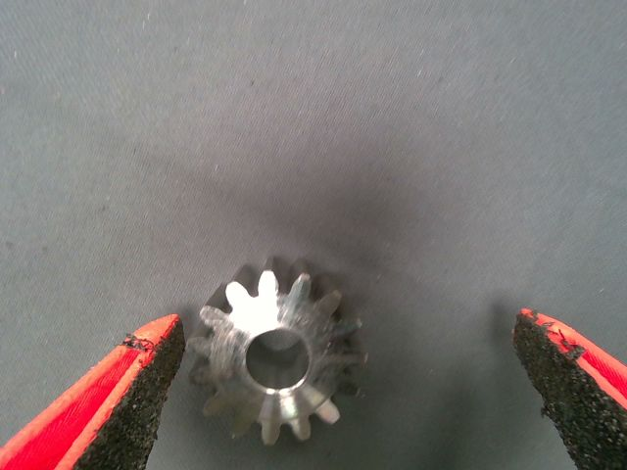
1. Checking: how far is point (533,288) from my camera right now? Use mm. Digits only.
117
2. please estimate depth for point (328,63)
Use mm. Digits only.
104
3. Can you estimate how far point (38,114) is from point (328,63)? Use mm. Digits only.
79
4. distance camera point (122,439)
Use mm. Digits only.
68
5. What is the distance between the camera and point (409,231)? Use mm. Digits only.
111
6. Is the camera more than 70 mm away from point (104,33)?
yes
